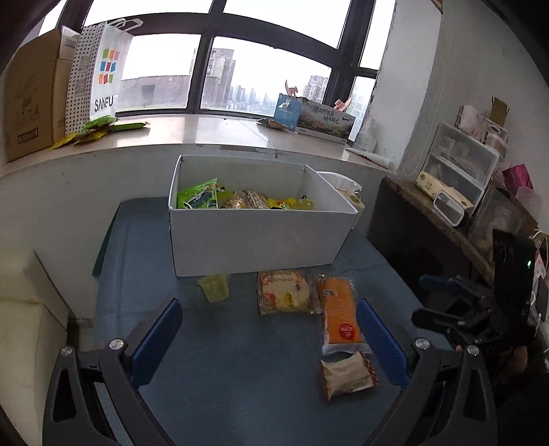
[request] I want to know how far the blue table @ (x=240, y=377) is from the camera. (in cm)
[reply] 20.5 cm
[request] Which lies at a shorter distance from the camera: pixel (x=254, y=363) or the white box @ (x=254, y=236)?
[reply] Pixel (x=254, y=363)
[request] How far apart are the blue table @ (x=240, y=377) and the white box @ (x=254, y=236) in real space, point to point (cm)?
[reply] 18.4 cm
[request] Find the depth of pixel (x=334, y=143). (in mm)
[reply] 847 mm
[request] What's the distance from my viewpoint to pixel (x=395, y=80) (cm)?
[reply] 59.8 cm
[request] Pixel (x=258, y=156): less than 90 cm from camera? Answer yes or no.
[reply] Yes
